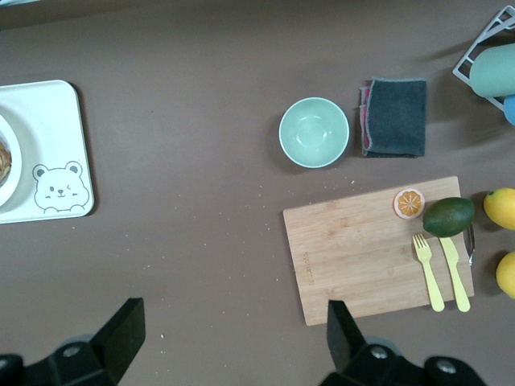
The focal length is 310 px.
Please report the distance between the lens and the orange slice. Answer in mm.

The distance from the camera to the orange slice comes out to 574 millimetres.

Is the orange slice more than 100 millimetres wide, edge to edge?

No.

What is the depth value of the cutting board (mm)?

The z-distance from the camera to the cutting board is 595 millimetres.

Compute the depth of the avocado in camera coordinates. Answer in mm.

The avocado is at a depth of 521 millimetres.

